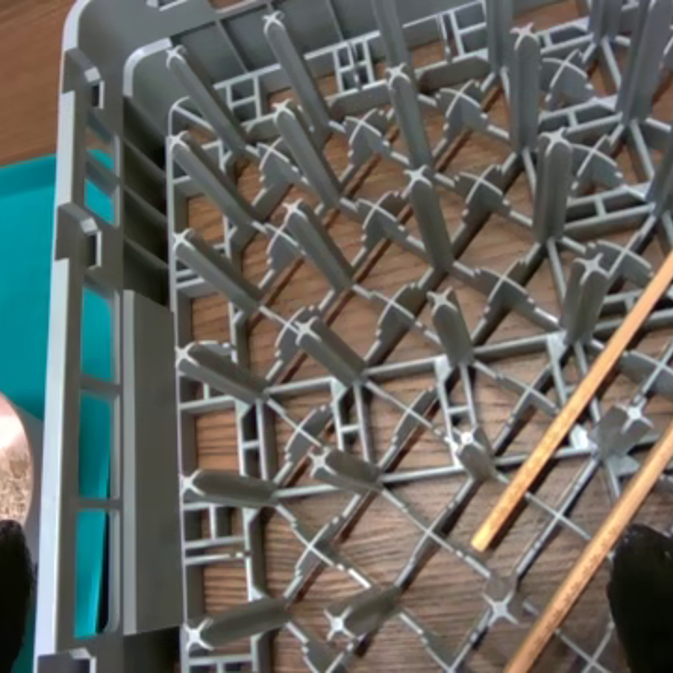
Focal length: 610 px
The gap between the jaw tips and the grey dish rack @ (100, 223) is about 25.3 centimeters.
